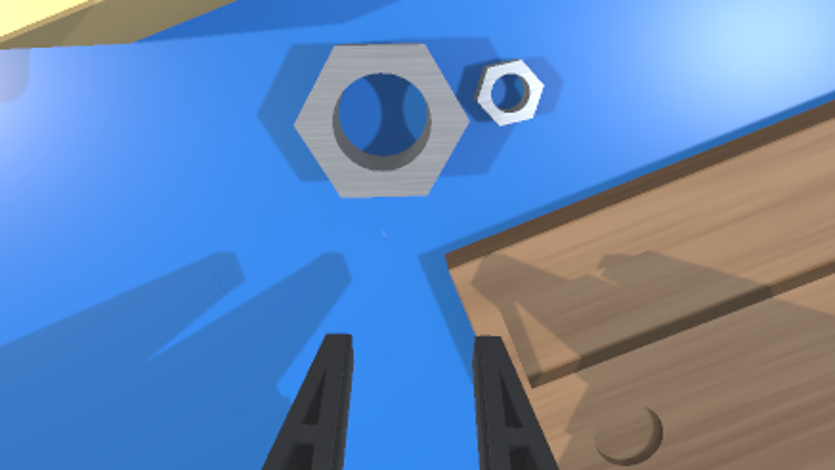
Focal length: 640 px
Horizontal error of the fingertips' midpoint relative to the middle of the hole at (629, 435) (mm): 85
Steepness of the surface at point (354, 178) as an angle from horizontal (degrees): 1
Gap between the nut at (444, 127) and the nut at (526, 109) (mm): 5
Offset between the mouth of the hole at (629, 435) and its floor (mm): 3
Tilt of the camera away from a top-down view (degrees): 18
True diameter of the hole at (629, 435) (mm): 21
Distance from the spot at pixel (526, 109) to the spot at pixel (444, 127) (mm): 26
